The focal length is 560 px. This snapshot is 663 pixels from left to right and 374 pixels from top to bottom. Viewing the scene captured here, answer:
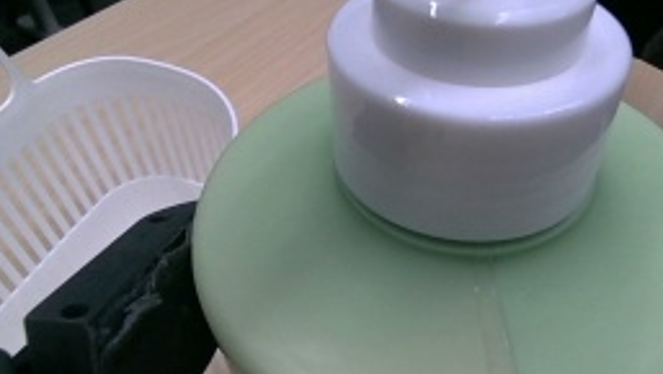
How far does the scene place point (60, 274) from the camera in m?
0.287

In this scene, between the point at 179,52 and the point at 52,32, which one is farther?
the point at 52,32

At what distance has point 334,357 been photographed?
0.062 metres

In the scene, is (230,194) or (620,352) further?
(230,194)

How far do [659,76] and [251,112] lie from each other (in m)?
0.308

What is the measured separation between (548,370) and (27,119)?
0.838ft

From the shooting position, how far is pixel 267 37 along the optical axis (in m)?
0.475

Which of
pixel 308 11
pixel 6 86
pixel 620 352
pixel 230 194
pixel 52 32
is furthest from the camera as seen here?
pixel 52 32

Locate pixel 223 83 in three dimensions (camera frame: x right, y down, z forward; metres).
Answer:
(-0.079, -0.077, 0.432)

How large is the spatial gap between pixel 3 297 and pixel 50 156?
66mm

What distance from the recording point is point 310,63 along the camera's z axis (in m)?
0.441

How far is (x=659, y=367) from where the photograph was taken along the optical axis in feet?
0.189

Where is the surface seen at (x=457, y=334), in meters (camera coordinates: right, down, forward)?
(0.014, 0.017, 0.061)

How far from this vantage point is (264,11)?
508 millimetres

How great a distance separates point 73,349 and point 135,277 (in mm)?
12

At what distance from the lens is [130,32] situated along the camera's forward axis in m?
0.497

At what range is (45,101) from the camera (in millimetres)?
262
